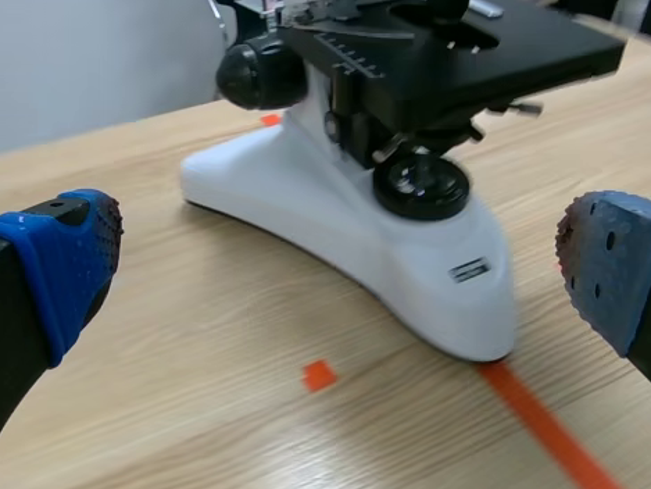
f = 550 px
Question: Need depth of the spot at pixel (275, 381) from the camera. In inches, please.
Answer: 13.5 inches.

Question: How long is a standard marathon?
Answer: A standard marathon is about 42.2 kilometres long.

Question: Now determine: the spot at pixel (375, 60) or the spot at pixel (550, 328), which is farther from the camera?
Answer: The spot at pixel (550, 328).

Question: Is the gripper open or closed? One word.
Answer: Open

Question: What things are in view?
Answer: A white and black microscope, a wooden table with orange-red tape marks, and two gripper fingers with blue tips are in view.

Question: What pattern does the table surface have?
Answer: Light wood grain

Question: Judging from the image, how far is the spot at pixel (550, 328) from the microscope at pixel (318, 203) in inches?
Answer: 7.0 inches.

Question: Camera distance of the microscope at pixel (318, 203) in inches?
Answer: 15.1 inches.

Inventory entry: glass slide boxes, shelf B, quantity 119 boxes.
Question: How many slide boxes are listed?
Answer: The entry lists 119 boxes.

